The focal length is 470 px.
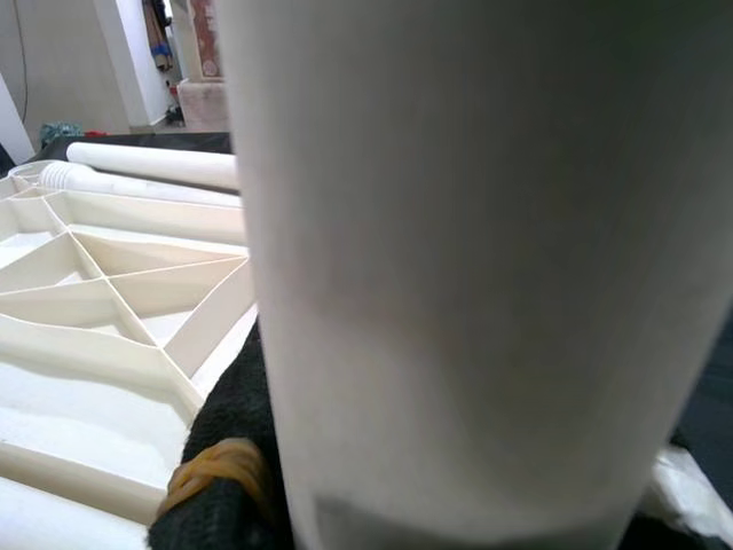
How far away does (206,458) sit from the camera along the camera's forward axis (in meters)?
0.07

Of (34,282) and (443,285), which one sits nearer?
(443,285)

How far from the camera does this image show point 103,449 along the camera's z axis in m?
0.21

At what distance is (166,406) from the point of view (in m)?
0.23

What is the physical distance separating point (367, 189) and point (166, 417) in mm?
221

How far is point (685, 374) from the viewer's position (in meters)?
0.06

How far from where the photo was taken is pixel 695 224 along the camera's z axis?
0.05 m

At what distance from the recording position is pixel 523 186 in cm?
4.8

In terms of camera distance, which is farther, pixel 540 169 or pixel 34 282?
pixel 34 282

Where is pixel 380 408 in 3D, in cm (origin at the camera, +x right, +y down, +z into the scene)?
(0.2, 1.8, 6.0)

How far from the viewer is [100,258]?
13.67 inches

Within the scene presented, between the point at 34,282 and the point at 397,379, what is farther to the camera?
the point at 34,282

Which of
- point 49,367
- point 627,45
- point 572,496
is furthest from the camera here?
point 49,367

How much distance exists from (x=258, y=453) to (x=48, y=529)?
16.1 cm

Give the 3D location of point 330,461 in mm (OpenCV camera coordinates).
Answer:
(-5, 27, 66)

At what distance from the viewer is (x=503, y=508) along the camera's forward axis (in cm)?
6.4

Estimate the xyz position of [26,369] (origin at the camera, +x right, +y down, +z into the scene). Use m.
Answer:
(-0.193, 0.057, 0.262)

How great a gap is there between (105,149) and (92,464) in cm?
35.9

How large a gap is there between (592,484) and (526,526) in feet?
0.04

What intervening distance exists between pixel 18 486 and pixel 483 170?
0.24m

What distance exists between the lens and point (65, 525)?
174mm

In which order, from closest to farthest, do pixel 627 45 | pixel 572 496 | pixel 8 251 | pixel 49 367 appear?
pixel 627 45 < pixel 572 496 < pixel 49 367 < pixel 8 251

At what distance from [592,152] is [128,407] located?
0.823 ft
